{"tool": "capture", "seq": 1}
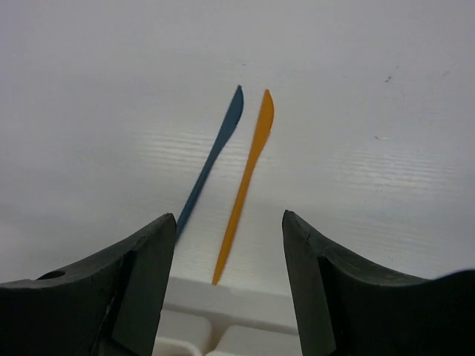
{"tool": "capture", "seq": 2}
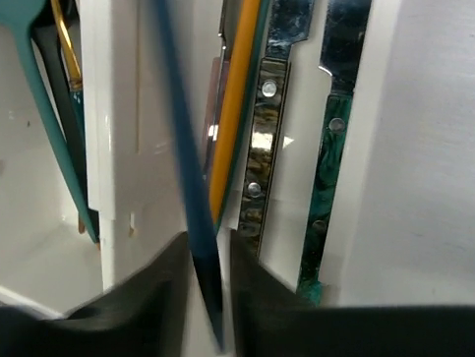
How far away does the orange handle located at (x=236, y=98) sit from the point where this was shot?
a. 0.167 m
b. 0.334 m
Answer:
a.
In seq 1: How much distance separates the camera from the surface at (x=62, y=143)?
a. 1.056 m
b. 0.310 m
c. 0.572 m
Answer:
b.
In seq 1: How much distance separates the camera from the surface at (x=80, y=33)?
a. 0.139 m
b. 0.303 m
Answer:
b.
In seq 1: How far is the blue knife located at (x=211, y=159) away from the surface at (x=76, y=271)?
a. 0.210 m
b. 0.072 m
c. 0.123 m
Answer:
a.
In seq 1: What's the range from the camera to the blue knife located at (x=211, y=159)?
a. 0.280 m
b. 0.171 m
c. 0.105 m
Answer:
a.
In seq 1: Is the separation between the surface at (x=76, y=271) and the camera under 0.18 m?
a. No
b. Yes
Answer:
b.
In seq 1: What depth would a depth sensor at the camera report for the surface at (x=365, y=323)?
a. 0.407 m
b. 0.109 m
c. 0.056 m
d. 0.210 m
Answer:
c.
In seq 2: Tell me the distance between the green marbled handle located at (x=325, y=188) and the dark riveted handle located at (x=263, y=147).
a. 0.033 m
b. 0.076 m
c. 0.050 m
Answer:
a.
